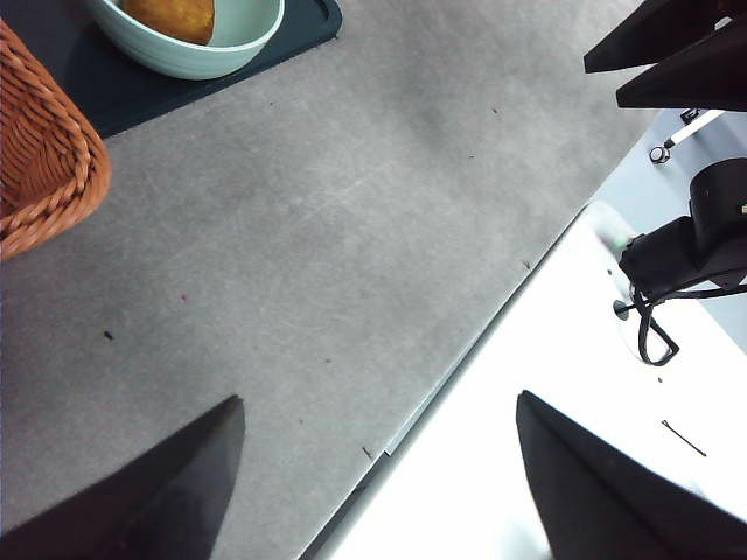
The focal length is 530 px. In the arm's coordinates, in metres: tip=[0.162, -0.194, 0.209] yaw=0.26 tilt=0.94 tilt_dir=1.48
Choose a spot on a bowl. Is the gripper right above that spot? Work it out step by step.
Bowl: pixel (248, 23)
Where the gripper would land: (228, 498)
Error right in the picture ≈ -0.037 m, ignoring height (the point only appears right of the landing spot because of the viewpoint)
Error up in the picture ≈ 0.294 m
Picture right, in the arm's axes = (cos(yaw), sin(yaw)) = (cos(0.26), sin(0.26)) = (0.966, 0.257)
Picture up, in the arm's axes = (-sin(yaw), cos(yaw)) = (-0.257, 0.966)
Move = error right × picture right + error up × picture up = -0.037 × (0.966, 0.257) + 0.294 × (-0.257, 0.966) = (-0.111, 0.274) m
New position = tip + move = (0.162, -0.194) + (-0.111, 0.274) = (0.051, 0.080) m
Distance to move = √((-0.111)² + 0.274²) = 0.296 m
Lined up (within 0.02 m)? 0.296 ≥ 0.02, so no
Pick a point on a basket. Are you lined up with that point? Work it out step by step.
Basket: pixel (55, 166)
Where the gripper would land: (228, 498)
Error right in the picture ≈ -0.109 m
Error up in the picture ≈ 0.131 m
Picture right, in the arm's axes = (cos(yaw), sin(yaw)) = (cos(0.26), sin(0.26)) = (0.966, 0.257)
Picture up, in the arm's axes = (-sin(yaw), cos(yaw)) = (-0.257, 0.966)
Move = error right × picture right + error up × picture up = -0.109 × (0.966, 0.257) + 0.131 × (-0.257, 0.966) = (-0.139, 0.099) m
New position = tip + move = (0.162, -0.194) + (-0.139, 0.099) = (0.023, -0.095) m
Distance to move = √((-0.139)² + 0.099²) = 0.171 m
Lined up (within 0.02 m)? 0.171 ≥ 0.02, so no
